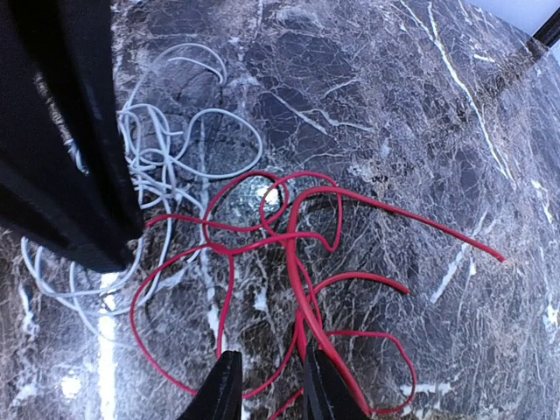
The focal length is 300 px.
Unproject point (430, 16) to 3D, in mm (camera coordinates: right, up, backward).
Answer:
(172, 211, -247)

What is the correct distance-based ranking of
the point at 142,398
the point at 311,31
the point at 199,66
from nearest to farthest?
the point at 142,398, the point at 199,66, the point at 311,31

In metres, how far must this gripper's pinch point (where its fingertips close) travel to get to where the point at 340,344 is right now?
0.064

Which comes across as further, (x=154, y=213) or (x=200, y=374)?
(x=154, y=213)

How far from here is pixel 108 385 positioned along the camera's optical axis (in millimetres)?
121

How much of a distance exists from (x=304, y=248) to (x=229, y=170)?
59 mm

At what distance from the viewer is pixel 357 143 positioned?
7.09 inches

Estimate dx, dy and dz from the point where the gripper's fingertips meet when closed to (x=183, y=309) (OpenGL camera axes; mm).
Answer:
(-45, 3, -46)

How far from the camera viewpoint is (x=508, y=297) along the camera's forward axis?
0.163m

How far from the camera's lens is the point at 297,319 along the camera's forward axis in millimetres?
144

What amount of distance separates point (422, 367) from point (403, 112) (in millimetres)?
170

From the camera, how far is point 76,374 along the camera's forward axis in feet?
0.394

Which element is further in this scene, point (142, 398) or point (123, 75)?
point (123, 75)

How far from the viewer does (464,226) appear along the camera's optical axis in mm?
174

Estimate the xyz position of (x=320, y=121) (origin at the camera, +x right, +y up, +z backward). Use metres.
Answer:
(0.031, 0.056, -0.182)

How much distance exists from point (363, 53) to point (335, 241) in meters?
0.155

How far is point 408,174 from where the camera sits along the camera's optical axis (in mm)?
179

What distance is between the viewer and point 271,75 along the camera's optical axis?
188 millimetres

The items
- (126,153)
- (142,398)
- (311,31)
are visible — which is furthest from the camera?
(311,31)

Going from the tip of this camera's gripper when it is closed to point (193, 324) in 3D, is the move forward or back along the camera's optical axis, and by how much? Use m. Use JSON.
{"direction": "forward", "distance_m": 0.045}

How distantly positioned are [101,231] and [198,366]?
0.321 feet

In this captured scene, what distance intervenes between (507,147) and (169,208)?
10.74 inches

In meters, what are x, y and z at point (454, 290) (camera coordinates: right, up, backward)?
(0.114, -0.050, -0.160)

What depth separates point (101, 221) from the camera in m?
0.065

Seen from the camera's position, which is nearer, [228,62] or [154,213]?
[154,213]

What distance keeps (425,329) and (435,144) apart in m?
0.126

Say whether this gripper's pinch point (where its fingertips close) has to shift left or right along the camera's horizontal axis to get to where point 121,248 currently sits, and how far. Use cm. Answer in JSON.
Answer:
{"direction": "left", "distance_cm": 4.2}
